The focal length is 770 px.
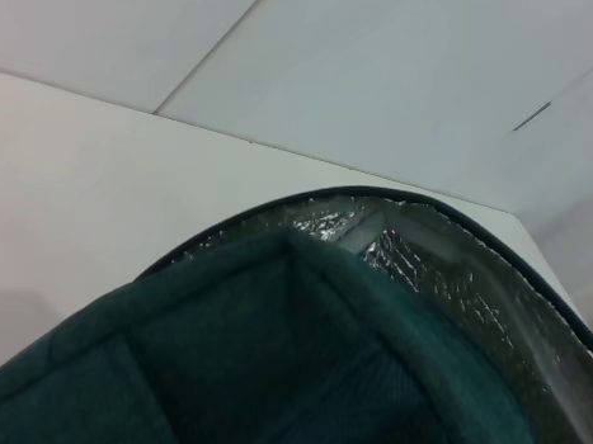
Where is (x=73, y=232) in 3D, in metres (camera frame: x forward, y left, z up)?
(0.409, 0.117, -0.006)

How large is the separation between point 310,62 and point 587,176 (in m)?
0.529

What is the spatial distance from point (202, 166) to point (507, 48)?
266 millimetres

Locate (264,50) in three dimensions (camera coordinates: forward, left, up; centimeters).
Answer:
(50.5, 2.1, 11.2)

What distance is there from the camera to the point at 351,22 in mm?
513

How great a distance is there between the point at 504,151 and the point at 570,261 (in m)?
0.531

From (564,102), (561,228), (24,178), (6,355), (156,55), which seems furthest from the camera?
(561,228)

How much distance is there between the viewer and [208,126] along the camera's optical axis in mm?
555

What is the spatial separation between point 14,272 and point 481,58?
0.403 m

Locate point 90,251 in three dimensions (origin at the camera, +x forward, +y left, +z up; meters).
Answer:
(0.410, 0.108, -0.016)

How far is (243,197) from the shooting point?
54.9 centimetres

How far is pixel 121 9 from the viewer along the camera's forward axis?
432mm

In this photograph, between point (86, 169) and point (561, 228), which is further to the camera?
point (561, 228)

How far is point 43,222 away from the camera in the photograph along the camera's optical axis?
1.306 ft

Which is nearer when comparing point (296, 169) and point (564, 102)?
point (296, 169)

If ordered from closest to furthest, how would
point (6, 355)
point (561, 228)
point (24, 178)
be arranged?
point (6, 355) < point (24, 178) < point (561, 228)

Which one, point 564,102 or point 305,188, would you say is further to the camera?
point 564,102

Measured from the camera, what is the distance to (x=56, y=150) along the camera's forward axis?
0.438 meters

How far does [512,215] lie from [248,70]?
53.3 centimetres

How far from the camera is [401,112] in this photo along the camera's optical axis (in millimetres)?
639

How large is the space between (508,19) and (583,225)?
59.6 centimetres

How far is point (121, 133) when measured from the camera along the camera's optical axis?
488mm

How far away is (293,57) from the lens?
0.523 metres
